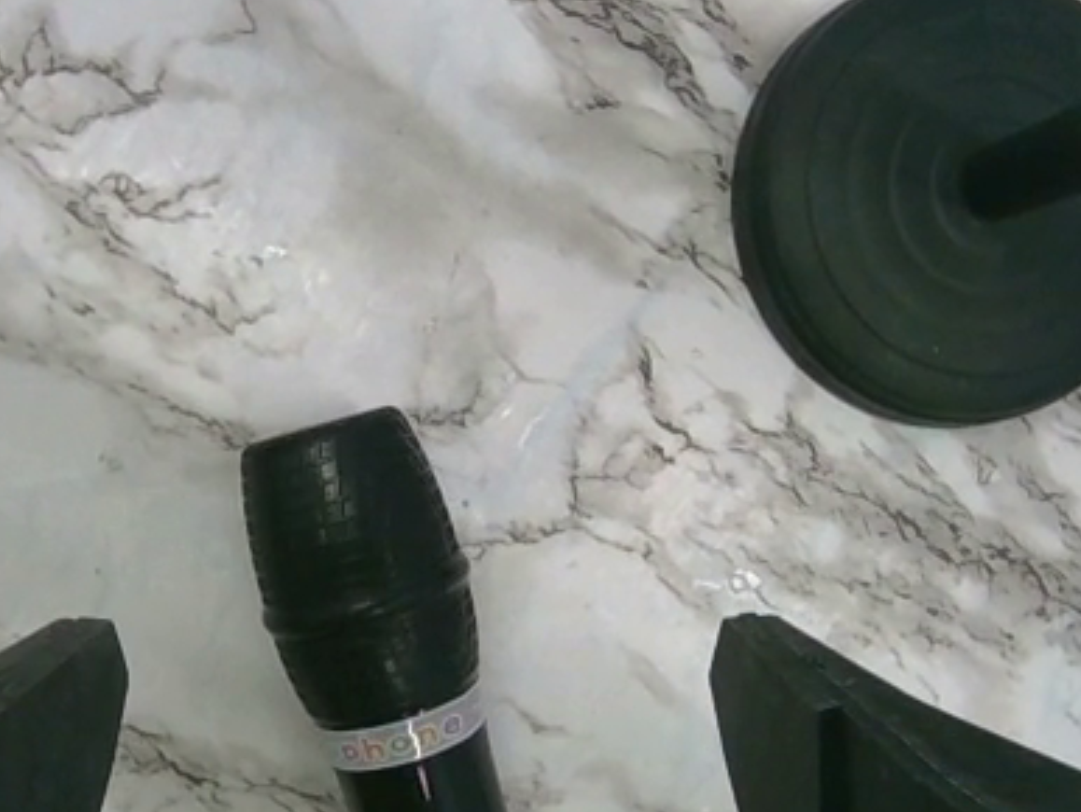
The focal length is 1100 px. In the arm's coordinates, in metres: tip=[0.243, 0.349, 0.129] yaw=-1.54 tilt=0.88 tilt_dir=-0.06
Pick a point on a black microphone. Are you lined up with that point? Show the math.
Black microphone: pixel (351, 533)
Spot straight below the gripper: (394, 601)
Error right in the image ≈ -0.008 m
Error up in the image ≈ 0.014 m
Image right, in the arm's axes = (cos(yaw), sin(yaw)) = (cos(-1.54), sin(-1.54)) = (0.031, -1.000)
Image up, in the arm's axes = (-sin(yaw), cos(yaw)) = (1.000, 0.031)
Move = error right × image right + error up × image up = -0.008 × (0.031, -1.000) + 0.014 × (1.000, 0.031) = (0.014, 0.008) m
Goal = tip + move = (0.243, 0.349) + (0.014, 0.008) = (0.257, 0.357) m
Distance to move = √(0.014² + 0.008²) = 0.016 m
Lined up (within 0.02 m)? 0.016 < 0.02, so yes
